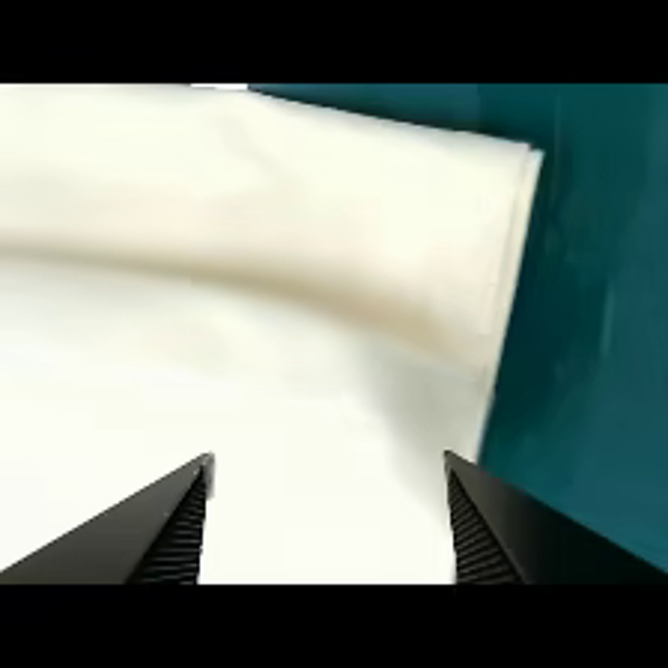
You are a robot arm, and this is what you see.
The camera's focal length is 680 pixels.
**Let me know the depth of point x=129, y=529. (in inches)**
Looks like 4.8in.

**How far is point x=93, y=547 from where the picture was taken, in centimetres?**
Roughly 11.4cm from the viewpoint.

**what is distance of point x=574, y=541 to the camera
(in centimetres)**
I'd estimate 12.2cm.

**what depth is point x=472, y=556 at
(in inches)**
Point x=472, y=556 sits about 6.2in away.

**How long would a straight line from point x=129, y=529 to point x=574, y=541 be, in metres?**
About 0.079m, straight-line.

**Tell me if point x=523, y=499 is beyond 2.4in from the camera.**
yes

